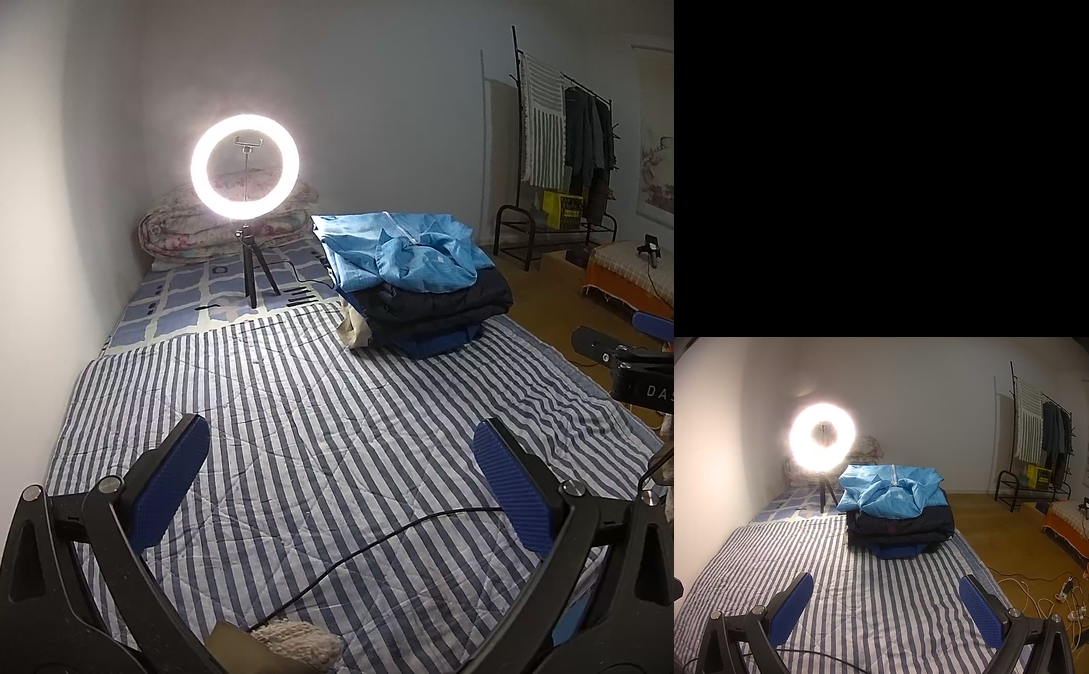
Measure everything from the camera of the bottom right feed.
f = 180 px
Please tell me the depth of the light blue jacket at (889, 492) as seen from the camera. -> 17.6 inches
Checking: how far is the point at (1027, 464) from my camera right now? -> 62.1 inches
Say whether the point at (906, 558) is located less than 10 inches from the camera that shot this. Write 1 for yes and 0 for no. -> 0
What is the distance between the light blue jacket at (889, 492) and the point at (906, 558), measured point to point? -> 7.0 inches
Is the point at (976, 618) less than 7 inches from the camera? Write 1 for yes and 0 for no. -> 1
